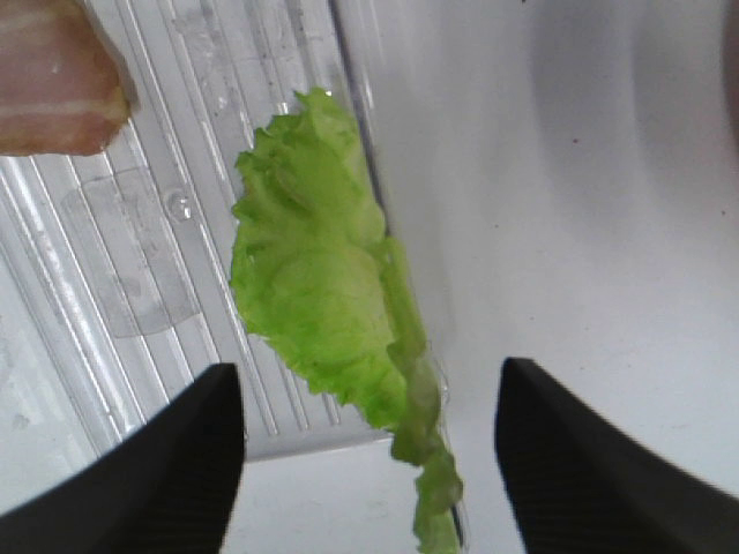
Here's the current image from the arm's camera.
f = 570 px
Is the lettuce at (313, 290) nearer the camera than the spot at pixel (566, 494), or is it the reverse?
the spot at pixel (566, 494)
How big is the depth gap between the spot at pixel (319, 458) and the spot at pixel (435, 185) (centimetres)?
3.4 cm
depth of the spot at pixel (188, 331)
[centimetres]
19.1 cm
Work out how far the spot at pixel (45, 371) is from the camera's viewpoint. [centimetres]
20.0 cm
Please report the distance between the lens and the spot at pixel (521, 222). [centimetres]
17.0 cm
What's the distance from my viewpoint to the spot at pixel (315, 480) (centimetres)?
20.5 cm
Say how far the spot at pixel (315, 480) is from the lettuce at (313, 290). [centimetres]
8.0 cm
